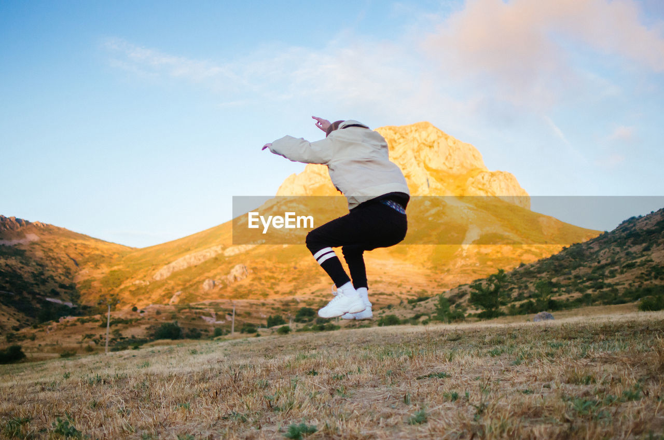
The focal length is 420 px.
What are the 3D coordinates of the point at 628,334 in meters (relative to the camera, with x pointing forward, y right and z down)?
(7.16, 5.11, 1.98)

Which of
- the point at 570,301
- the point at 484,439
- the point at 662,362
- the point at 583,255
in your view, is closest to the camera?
the point at 484,439

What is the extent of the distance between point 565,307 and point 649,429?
3659 cm

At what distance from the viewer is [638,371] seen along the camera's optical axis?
3.56m

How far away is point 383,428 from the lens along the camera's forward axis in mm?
2752

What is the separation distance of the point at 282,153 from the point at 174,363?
8.46 m

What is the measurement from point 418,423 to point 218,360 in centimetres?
860

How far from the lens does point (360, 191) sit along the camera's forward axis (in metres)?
4.46

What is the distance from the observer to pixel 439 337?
10.2m

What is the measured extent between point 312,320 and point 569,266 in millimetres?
34910

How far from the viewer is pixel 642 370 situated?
3580 millimetres

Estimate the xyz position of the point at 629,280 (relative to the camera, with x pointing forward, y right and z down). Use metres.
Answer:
(39.97, 28.60, 5.81)

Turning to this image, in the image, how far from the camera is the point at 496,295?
33.8 metres

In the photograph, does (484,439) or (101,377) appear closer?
(484,439)

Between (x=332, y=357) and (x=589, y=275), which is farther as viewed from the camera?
(x=589, y=275)

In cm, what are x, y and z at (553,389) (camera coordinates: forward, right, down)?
(328, 174, 133)

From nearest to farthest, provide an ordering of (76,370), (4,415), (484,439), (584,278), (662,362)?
(484,439), (662,362), (4,415), (76,370), (584,278)

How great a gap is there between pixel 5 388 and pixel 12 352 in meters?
42.4

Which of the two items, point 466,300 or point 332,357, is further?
point 466,300

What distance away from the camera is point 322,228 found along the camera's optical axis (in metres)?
4.77

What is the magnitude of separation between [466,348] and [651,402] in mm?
4456

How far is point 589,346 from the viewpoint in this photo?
550 centimetres

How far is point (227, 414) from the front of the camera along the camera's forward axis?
3500mm
